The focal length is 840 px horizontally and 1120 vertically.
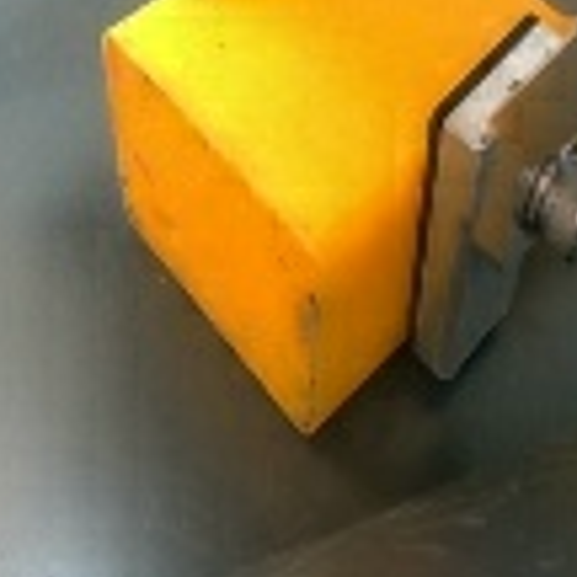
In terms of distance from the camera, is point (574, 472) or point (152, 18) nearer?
point (574, 472)

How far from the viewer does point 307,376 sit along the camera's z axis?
12.4 centimetres

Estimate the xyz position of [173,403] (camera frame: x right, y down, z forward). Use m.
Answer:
(-0.018, 0.014, 0.134)

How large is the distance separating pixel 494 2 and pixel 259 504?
7.3 cm

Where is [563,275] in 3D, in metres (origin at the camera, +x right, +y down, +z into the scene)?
(0.049, -0.002, 0.149)

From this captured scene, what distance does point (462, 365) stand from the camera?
140 millimetres

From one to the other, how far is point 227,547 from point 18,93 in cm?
8.5

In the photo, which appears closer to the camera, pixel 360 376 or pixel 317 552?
pixel 317 552

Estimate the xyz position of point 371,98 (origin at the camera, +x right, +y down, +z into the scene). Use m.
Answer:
(0.013, -0.021, 0.127)

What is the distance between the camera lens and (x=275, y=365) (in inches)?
5.11

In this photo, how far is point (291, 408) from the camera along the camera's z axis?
0.13 meters

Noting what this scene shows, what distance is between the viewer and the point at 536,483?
0.358ft

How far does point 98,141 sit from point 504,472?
90 millimetres

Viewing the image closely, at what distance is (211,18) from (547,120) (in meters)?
0.06

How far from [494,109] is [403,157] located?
1.5 cm

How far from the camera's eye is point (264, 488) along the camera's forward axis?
12.8cm

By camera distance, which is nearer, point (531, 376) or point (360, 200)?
point (360, 200)

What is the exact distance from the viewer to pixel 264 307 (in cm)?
12.6

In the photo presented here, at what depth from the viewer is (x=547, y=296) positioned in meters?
0.15

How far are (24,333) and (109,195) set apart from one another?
1.04 inches

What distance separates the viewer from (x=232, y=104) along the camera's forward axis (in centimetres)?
12.5
